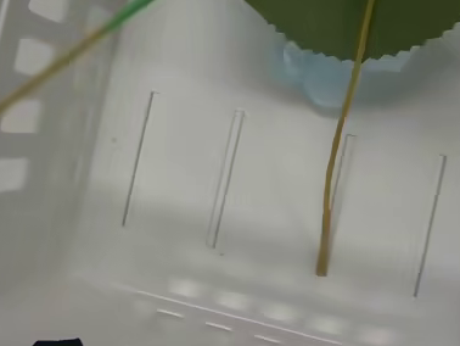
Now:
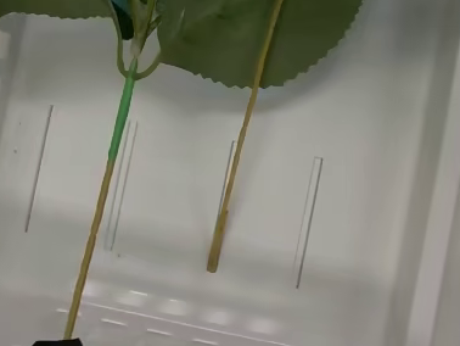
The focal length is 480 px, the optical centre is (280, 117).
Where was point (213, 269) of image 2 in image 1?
[323, 274]
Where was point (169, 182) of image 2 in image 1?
[277, 177]
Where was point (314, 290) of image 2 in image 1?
[434, 300]
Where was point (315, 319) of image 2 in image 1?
[435, 332]
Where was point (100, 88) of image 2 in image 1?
[203, 75]
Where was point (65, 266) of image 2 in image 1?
[163, 263]
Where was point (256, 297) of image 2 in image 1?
[369, 306]
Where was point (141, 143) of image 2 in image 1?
[247, 134]
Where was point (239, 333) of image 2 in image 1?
[350, 343]
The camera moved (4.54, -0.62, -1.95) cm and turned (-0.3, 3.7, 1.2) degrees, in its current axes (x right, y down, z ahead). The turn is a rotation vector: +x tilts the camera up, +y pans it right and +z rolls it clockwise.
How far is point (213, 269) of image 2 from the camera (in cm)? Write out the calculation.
Same point in image 1: (323, 274)
Lens distortion: small
Corrected for the turn = (323, 274) rotated by (0.3, -3.7, -1.2) degrees = (295, 270)
Parallax in x = 295 - 213 = 82 px
Pixels from centre = 295 - 280 = 15 px
Depth = (focal length × move right - pixels from centre × move ahead) / parallax = (480 × 4.54 - 15 × (-1.95)) / 82 = (2179.2 - (-29.25)) / 82 = 2208.45 / 82 = 26.9 cm
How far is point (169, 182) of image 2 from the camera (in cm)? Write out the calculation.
Same point in image 1: (277, 177)
Lens distortion: small
Corrected for the turn = (277, 177) rotated by (0.3, -3.7, -1.2) degrees = (247, 175)
Parallax in x = 247 - 169 = 78 px
Pixels from centre = 247 - 280 = -33 px
Depth = (focal length × move right - pixels from centre × move ahead) / parallax = (480 × 4.54 - (-33) × (-1.95)) / 78 = (2179.2 - 64.35) / 78 = 2114.85 / 78 = 27.1 cm
